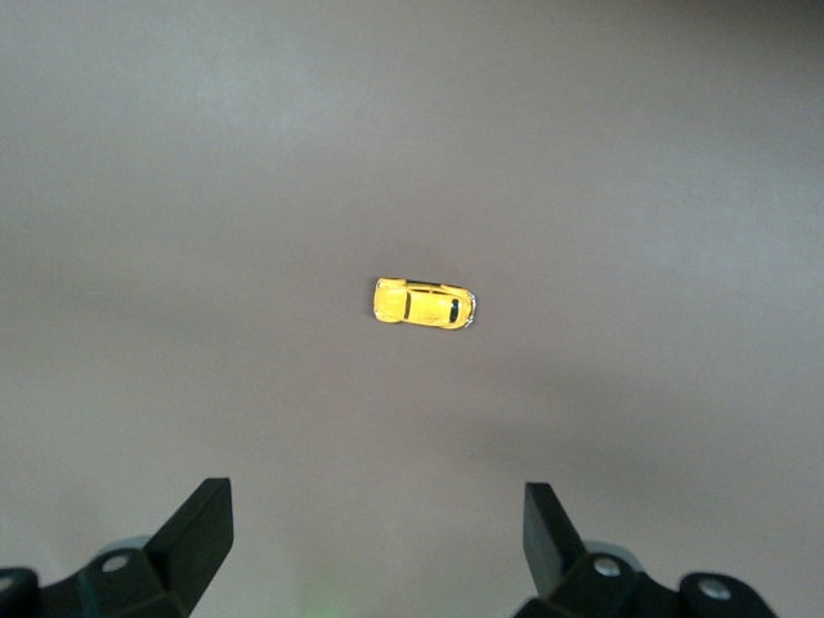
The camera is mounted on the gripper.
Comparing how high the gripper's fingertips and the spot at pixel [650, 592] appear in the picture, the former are higher.
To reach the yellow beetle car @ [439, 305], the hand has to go right.
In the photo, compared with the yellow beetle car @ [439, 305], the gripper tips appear lower.
